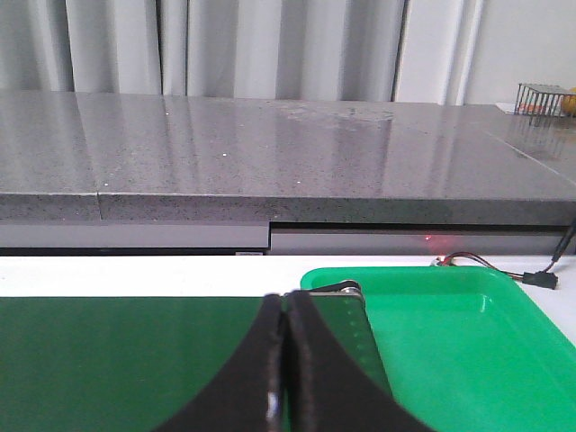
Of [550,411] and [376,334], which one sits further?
[376,334]

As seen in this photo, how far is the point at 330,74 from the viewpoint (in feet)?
3.700

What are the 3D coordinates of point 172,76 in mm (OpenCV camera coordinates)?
(-280, -322, 1108)

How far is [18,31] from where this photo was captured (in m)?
1.063

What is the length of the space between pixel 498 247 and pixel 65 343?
0.567 m

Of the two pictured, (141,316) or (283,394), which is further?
(141,316)

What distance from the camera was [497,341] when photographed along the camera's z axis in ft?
1.584

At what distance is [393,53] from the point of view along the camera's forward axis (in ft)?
3.681

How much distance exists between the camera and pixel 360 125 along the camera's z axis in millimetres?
933

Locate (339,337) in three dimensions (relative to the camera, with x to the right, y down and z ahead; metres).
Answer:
(0.047, 0.113, 0.379)

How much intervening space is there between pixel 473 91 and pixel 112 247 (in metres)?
0.976

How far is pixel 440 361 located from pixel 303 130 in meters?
0.540

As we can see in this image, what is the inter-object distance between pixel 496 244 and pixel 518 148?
0.895 feet

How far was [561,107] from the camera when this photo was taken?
3.551 ft

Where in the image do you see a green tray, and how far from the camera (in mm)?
(450, 332), 494 mm

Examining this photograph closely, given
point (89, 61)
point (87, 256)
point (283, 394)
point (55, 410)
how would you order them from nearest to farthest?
point (283, 394)
point (55, 410)
point (87, 256)
point (89, 61)

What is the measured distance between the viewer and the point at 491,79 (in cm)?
114.9

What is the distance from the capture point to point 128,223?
0.592m
